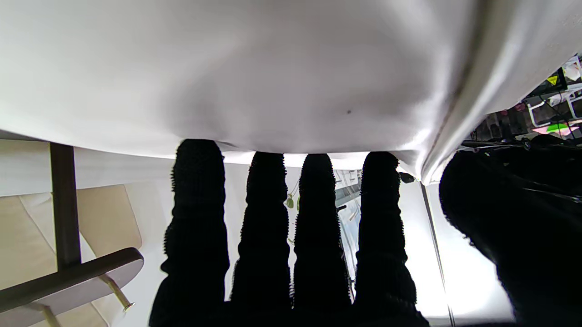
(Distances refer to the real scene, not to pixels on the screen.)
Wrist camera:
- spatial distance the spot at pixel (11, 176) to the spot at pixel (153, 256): 23.9 cm
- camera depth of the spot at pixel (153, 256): 46.0 cm
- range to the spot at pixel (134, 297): 41.9 cm
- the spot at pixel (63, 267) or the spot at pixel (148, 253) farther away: The spot at pixel (148, 253)
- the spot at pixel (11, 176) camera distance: 30.7 cm
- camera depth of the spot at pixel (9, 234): 30.1 cm
